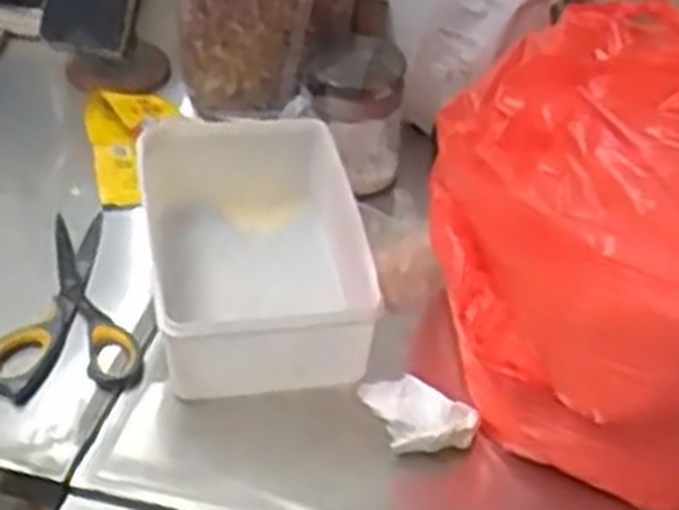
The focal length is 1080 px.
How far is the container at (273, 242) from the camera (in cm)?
78.8
